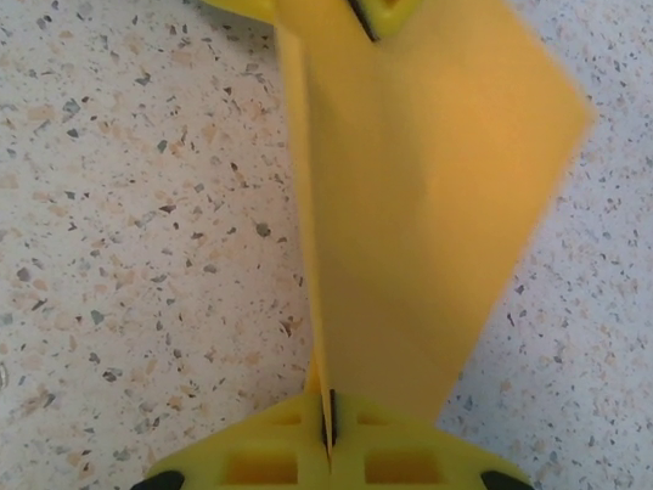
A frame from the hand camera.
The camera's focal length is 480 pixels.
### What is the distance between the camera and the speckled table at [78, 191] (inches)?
4.1 in.

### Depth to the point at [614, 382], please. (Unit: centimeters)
15.2 cm.

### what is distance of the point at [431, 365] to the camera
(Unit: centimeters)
12.6 cm.

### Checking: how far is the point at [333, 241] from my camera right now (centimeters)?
11.7 cm.

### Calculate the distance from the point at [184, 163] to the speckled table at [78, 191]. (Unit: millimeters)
24 mm.

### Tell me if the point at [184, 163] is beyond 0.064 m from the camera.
Yes.

